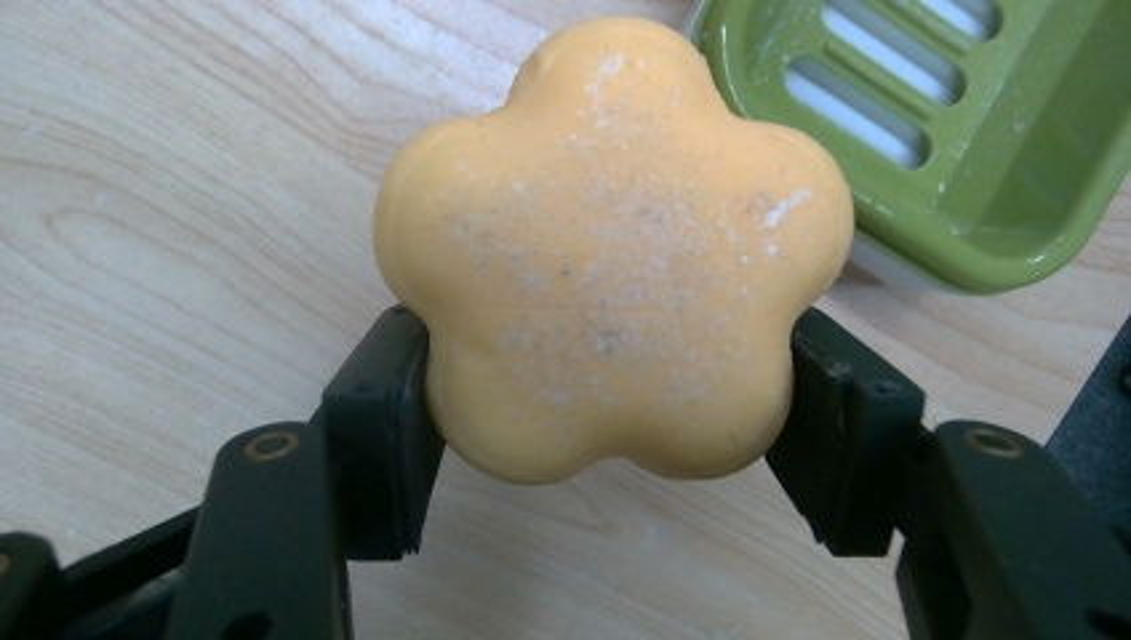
Input: Which way, left or right, should the orange flower-shaped soap be dragged across the image to reach the dish @ (1014,212)?
Output: right
Input: Camera-relative depth: does the orange flower-shaped soap move closer or farther to get to the dish @ (1014,212)?
Output: farther
Input: If the fingers spread to 37 mm, is the orange flower-shaped soap too wide for them?
Output: yes
